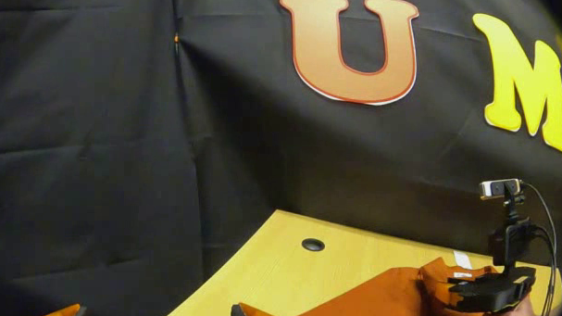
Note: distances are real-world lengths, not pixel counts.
Euclidean the spot at 208,163–the spot at 261,293	42.4 cm
straight-line distance the spot at 211,166 to the spot at 377,231	46.7 cm
the spot at 178,180 vs the spot at 261,293 nearer	The spot at 261,293
range to the spot at 377,231	70.2 cm
closer one (the spot at 208,163, the spot at 40,17)	The spot at 40,17
direct distance the spot at 40,17–the spot at 288,33	55.4 cm
